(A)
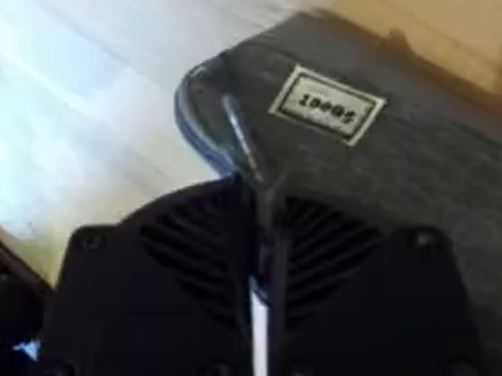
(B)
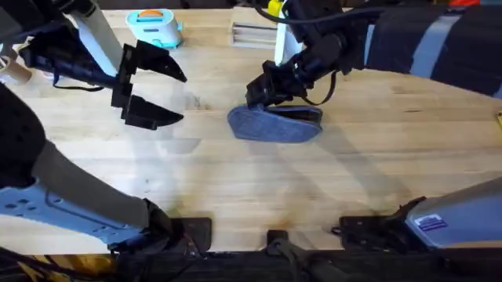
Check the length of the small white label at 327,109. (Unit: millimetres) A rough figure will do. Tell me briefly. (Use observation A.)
About 34 millimetres, I think.
